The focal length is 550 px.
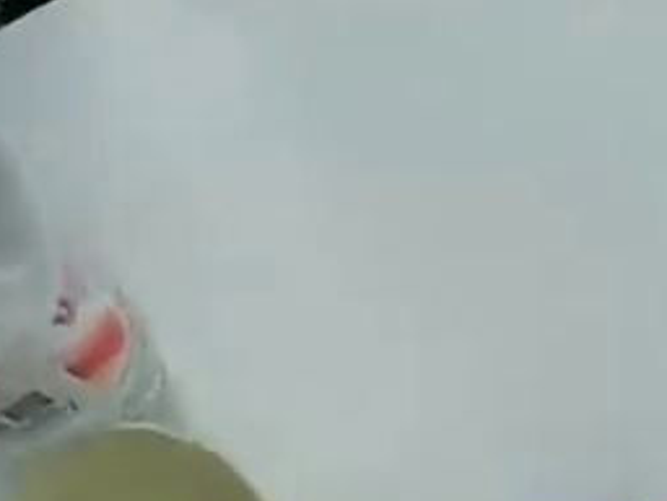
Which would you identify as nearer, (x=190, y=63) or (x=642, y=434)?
(x=642, y=434)

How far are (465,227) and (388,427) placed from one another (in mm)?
91

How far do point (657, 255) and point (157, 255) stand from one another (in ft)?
0.75

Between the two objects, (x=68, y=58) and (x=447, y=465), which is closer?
(x=447, y=465)

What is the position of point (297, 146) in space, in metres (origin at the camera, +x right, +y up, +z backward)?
(-0.016, 0.048, -0.247)

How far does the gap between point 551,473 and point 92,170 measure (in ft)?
0.78

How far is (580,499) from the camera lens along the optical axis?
17.9 cm

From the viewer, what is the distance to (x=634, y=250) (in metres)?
0.23

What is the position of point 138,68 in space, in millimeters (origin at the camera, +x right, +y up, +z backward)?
(-102, 100, -271)

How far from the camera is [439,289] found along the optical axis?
21.7 centimetres

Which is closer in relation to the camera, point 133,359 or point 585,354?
point 133,359

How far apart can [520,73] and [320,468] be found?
224 mm

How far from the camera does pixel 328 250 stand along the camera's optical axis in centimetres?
22.3

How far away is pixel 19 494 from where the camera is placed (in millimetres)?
100

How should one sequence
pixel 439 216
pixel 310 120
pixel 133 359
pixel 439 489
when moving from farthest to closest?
pixel 310 120 > pixel 439 216 > pixel 439 489 > pixel 133 359

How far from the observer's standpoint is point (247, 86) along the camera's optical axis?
10.40 inches

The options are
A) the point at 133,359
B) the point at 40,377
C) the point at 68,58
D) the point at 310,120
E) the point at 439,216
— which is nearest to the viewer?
the point at 40,377

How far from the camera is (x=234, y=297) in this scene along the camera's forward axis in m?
0.21

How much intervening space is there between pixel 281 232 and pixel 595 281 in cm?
13.8

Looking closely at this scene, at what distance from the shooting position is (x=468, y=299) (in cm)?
21.5

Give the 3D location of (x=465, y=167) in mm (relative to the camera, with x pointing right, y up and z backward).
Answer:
(61, 39, -245)

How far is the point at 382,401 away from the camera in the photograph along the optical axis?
0.641 ft

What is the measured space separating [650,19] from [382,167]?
0.821 feet
